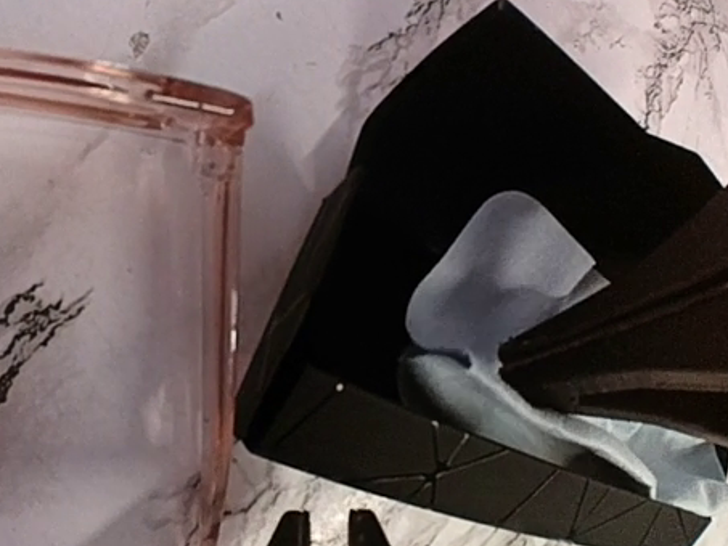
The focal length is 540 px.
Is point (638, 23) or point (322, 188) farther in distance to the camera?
point (638, 23)

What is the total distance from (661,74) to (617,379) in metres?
0.166

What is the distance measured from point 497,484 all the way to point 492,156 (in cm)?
6.8

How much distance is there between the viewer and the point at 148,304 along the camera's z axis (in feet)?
0.333

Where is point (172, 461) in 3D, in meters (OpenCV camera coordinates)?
(-0.039, 0.039, 0.102)

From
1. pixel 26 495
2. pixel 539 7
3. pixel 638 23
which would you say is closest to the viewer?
pixel 26 495

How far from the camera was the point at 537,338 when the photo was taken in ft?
0.352

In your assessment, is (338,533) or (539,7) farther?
(539,7)

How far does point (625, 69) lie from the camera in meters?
0.181

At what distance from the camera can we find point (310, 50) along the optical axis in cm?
12.0

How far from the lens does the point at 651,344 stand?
0.282ft

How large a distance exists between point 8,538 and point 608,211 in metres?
0.148

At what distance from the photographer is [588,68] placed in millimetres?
170

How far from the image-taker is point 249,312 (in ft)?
0.366

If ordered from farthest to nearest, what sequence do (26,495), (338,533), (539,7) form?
(539,7), (338,533), (26,495)

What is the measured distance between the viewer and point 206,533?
0.104 m

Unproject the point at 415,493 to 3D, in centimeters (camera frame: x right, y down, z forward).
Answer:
(1.0, 4.2, 9.7)

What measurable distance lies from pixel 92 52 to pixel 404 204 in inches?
2.95

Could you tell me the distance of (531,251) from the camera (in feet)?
0.398

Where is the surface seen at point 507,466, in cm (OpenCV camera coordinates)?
(2.9, 3.9, 10.2)

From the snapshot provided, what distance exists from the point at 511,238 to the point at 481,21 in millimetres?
49
